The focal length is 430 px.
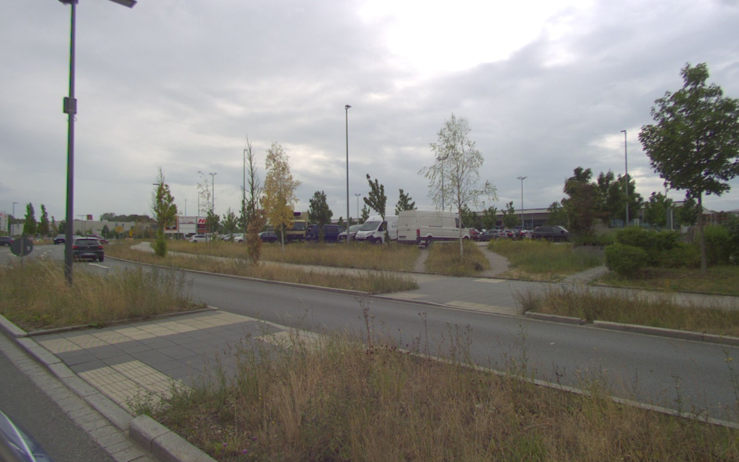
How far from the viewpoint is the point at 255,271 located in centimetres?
1566

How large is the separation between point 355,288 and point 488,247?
2298cm

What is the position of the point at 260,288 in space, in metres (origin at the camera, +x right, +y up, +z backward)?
(-3.29, -1.67, -12.90)

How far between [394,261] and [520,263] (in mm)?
6017

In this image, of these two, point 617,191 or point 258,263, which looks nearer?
point 258,263

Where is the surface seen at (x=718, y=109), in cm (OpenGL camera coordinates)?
(995, 337, -1241)

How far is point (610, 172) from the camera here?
36.9 metres

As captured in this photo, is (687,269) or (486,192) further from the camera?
(486,192)

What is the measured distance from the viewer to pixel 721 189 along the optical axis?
13076 mm

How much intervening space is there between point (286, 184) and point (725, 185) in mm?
22100

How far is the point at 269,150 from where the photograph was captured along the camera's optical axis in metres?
28.1

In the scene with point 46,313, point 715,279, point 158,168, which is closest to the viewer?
point 46,313

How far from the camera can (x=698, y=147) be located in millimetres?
13413

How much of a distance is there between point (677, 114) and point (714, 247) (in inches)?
208

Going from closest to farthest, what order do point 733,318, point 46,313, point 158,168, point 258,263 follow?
point 46,313 → point 733,318 → point 258,263 → point 158,168

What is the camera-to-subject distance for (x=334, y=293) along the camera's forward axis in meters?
11.9

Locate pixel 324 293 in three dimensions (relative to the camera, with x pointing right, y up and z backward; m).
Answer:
(-1.25, -1.68, -11.95)

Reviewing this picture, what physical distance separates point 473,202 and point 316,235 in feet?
71.6

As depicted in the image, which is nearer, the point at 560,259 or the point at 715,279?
the point at 715,279

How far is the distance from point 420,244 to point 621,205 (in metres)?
20.1

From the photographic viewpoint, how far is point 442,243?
98.1 ft

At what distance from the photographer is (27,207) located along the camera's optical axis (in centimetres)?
6983

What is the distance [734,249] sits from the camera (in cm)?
1612
